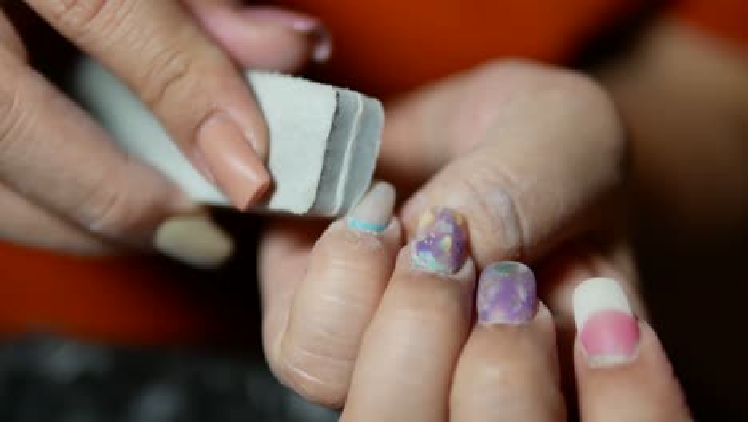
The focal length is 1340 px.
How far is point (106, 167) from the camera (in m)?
0.288
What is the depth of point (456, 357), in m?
0.241
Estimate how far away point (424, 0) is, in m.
0.378
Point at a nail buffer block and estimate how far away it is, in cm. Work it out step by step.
Position in the image: (296, 130)
Opposite edges: (72, 95), (376, 159)
Size in the image = √((376 − 72)² + (159 − 95)²) = 311 px
True size ≈ 6.0 cm
Distance from the camera = focal length × true size ÷ size in the image = 1340 × 6.0 ÷ 311 = 25.9 cm
